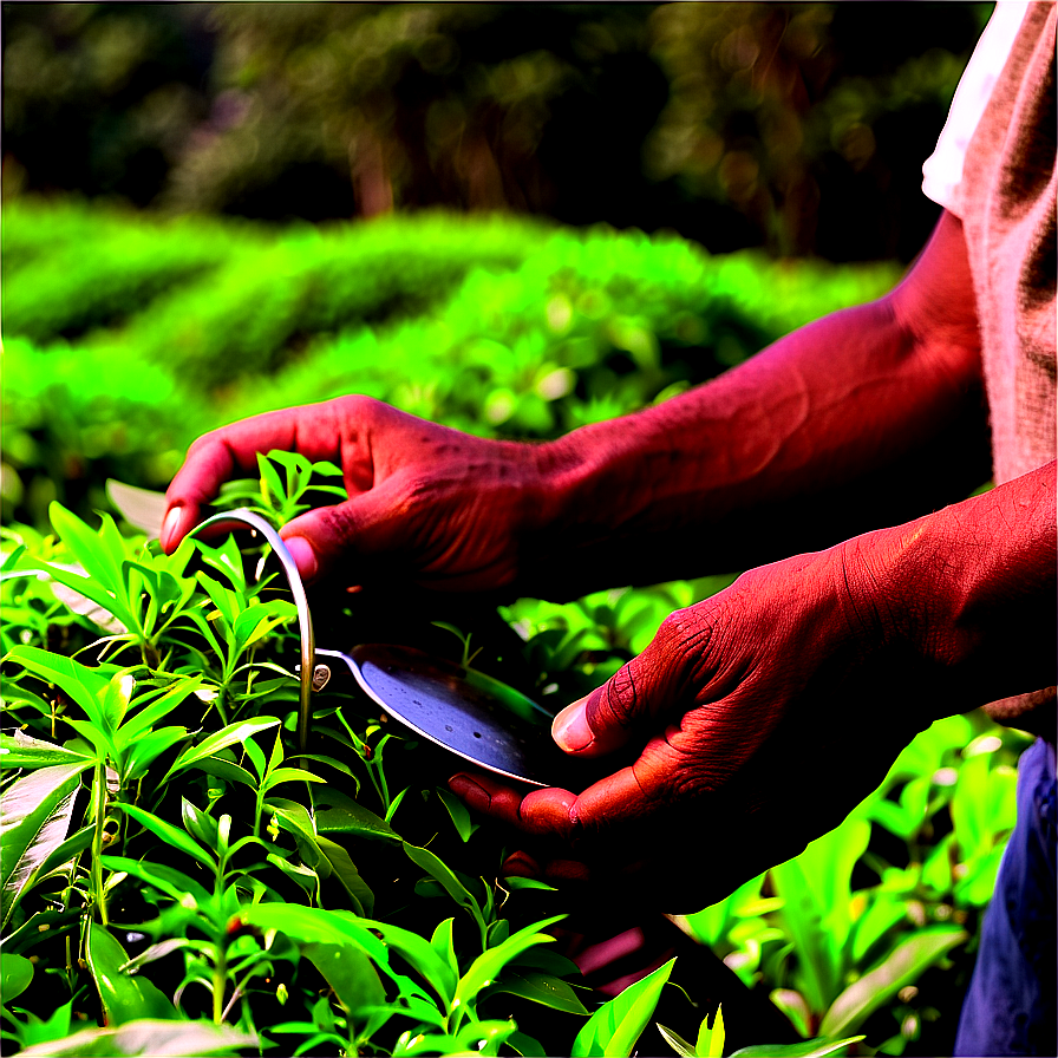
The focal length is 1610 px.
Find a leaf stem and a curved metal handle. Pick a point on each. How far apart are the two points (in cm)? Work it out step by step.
Leaf stem: at (98, 835), depth ≈ 59.7 cm
Curved metal handle: at (299, 605), depth ≈ 67.3 cm
Gap in the image plane ≈ 10.4 cm
Depth gap = 67.3 − 59.7 = 7.6 cm
Total distance = √(gap in the image plane² + depth gap²) = √(10.4² + 7.6²) = 12.9 cm
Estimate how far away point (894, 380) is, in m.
0.900
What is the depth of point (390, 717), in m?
0.686
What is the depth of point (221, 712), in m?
0.660
